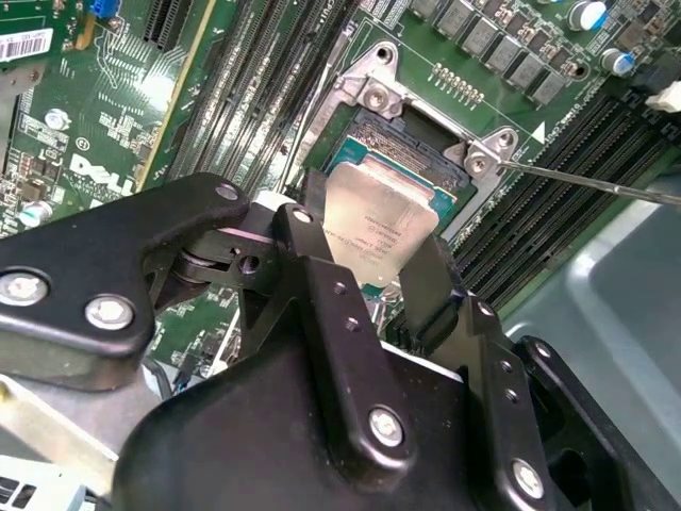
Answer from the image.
Operator: i need the depth for pixel <350, 68>
Report lengths in cm.
Robot: 14.6 centimetres
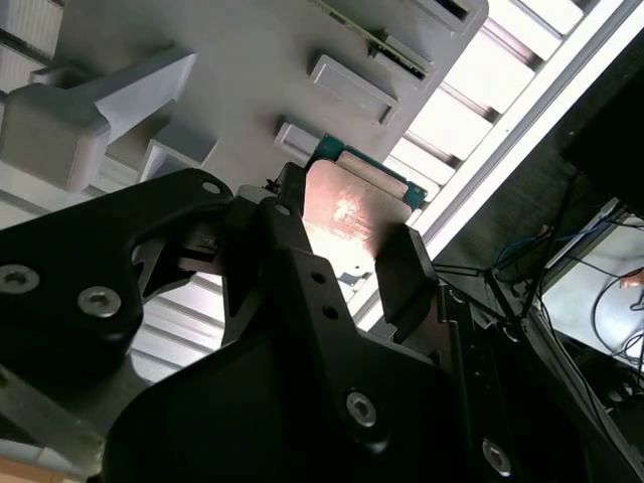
Operator: i need the depth for pixel <240, 423>
Report lengths in cm.
Robot: 6.0 centimetres
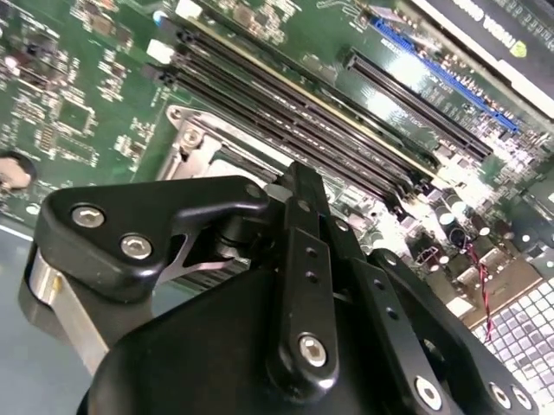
Operator: i need the depth for pixel <372, 112>
Report lengths in cm.
Robot: 17.2 centimetres
